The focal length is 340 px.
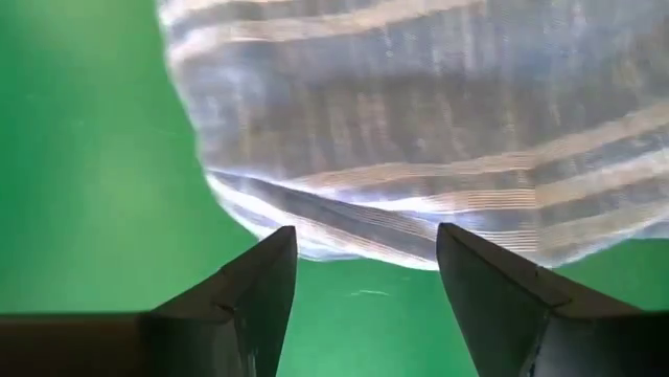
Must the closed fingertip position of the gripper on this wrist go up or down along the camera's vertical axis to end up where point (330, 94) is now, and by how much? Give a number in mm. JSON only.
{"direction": "up", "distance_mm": 65}

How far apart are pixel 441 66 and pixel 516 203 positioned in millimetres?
71

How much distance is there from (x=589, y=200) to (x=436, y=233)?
0.067 m

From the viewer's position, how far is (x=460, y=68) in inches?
6.09

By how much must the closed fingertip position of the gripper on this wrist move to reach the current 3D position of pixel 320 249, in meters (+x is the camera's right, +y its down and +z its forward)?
(-0.018, 0.012, 0.065)

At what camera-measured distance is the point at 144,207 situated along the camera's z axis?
0.194 meters

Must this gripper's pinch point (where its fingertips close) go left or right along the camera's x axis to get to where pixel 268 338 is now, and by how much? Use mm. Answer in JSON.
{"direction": "left", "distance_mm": 26}

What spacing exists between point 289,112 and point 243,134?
0.088 ft

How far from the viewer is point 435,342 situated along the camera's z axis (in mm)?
173

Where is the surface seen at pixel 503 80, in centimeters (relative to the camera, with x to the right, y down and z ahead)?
(7.6, -4.9, 15.2)

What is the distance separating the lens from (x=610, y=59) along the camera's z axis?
143 millimetres

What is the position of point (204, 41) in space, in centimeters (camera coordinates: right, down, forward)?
(-6.7, -7.5, 17.1)

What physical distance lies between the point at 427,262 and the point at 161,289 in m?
0.153

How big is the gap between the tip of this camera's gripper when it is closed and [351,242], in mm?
59

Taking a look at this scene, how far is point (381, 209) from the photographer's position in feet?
0.545

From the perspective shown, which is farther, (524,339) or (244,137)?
(244,137)

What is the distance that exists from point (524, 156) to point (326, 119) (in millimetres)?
93

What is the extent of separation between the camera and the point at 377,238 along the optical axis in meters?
0.167

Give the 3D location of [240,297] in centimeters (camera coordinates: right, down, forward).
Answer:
(-1.7, 2.0, 6.2)

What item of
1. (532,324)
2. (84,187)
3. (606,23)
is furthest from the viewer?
(84,187)

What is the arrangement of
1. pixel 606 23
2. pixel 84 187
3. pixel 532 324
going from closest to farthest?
pixel 532 324, pixel 606 23, pixel 84 187

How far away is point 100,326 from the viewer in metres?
0.034

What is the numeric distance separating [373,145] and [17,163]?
0.221m

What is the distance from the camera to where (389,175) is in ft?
0.527

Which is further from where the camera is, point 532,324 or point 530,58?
point 530,58

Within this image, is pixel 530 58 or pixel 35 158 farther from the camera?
pixel 35 158

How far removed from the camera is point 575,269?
157 mm
